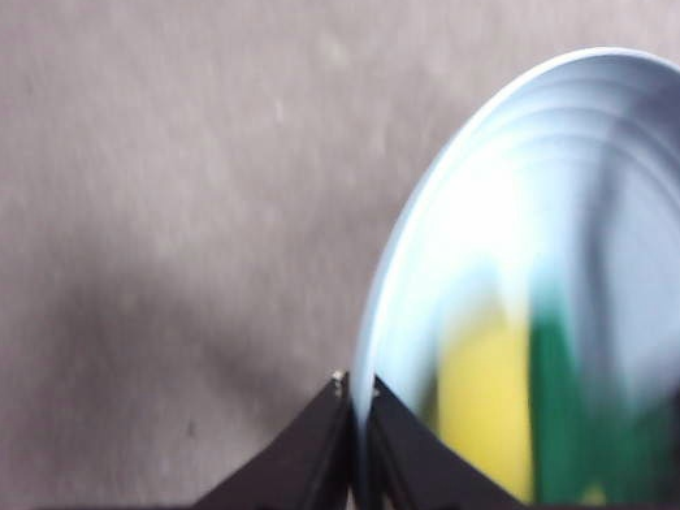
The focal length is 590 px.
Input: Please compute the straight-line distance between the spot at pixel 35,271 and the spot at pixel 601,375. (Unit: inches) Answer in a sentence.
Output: The distance from the spot at pixel 35,271 to the spot at pixel 601,375 is 11.3 inches.
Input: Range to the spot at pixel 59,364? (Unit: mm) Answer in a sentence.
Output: In this image, the depth of the spot at pixel 59,364 is roughly 303 millimeters.
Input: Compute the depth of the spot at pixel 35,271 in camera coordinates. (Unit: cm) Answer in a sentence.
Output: In this image, the depth of the spot at pixel 35,271 is roughly 32.6 centimeters.
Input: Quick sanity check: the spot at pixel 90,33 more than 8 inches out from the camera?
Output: Yes.
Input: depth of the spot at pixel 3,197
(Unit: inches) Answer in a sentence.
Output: The spot at pixel 3,197 lies at roughly 13.6 inches from the camera.
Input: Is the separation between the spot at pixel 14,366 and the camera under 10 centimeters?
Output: No.
